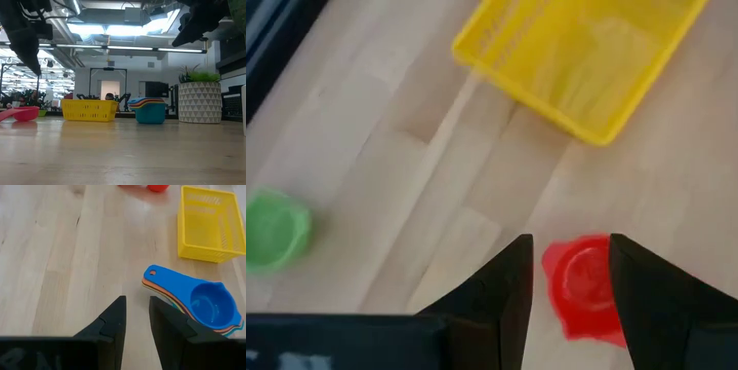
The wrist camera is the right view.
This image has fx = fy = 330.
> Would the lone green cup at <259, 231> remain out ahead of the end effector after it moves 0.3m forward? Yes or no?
No
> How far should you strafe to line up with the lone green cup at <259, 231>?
Probably 0.215m to the left.
